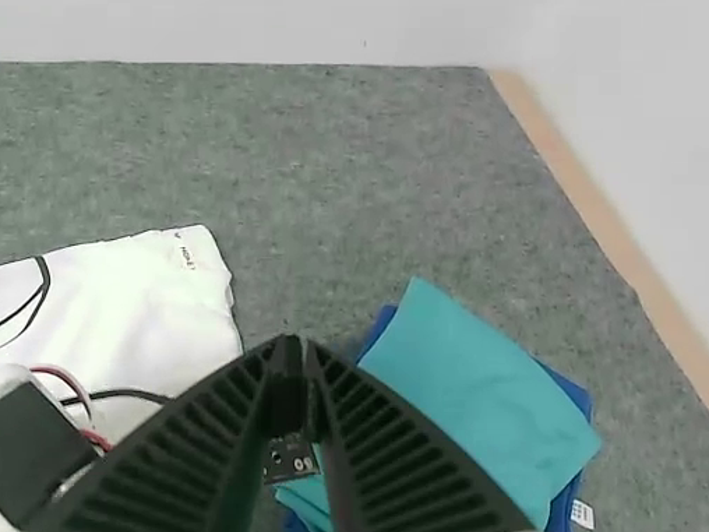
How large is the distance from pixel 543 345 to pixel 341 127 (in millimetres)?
255

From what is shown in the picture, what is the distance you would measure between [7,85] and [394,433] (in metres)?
0.519

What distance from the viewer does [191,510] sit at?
85 mm

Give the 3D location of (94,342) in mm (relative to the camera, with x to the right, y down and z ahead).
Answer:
(-162, 48, 391)

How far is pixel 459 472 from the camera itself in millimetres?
93

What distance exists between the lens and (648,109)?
1.807 ft

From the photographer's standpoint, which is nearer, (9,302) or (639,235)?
(9,302)

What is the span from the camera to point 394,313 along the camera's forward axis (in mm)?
414

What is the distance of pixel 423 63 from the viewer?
64.5 centimetres

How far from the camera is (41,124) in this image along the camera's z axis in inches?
19.06

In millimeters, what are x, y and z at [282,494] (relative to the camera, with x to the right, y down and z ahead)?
(-36, 113, 314)

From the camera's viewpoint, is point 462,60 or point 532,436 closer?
point 532,436

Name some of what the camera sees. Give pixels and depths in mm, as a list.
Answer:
- folded teal shirt [478,407]: 360 mm

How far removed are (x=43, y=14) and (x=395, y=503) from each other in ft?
1.732

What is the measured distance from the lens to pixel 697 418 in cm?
46.8

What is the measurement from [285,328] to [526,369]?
0.159 m

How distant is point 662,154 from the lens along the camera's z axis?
21.59 inches

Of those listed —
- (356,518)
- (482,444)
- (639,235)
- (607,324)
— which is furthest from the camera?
(639,235)
